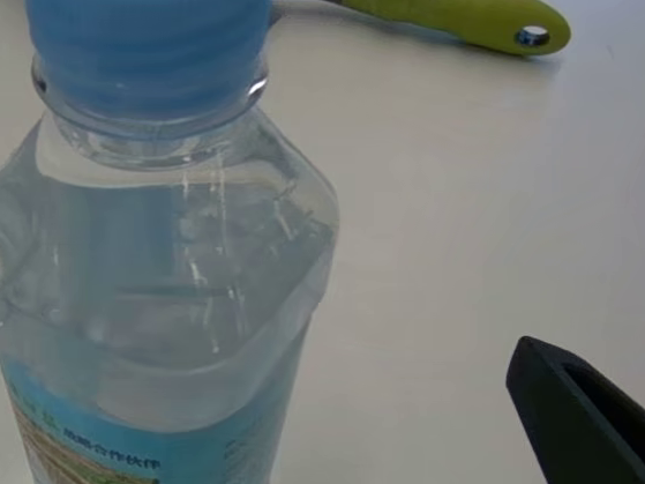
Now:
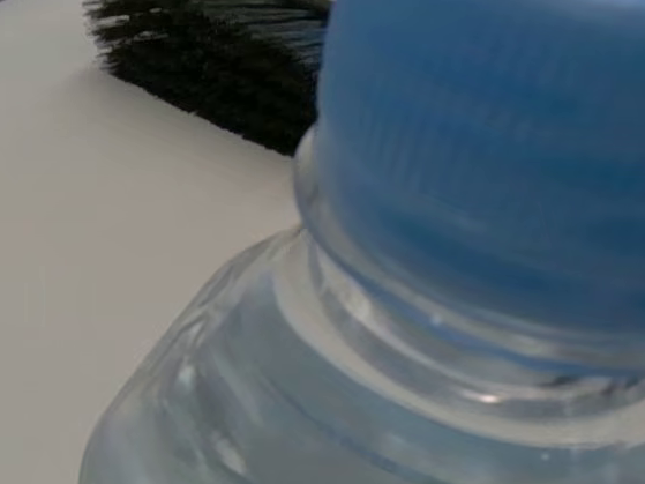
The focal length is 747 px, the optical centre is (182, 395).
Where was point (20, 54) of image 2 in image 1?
out of view
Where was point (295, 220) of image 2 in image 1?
hidden
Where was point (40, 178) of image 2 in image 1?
out of view
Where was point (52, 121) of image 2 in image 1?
out of view
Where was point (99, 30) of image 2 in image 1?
out of view
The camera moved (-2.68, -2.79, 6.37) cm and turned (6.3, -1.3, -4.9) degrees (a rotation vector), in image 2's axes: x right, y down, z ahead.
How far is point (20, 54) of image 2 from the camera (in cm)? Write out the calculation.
In image 1: out of view, so can't triangulate
Depth ≈ 39.4 cm
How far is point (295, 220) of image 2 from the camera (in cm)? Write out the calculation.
In image 1: hidden, so can't triangulate
Depth ≈ 29.8 cm
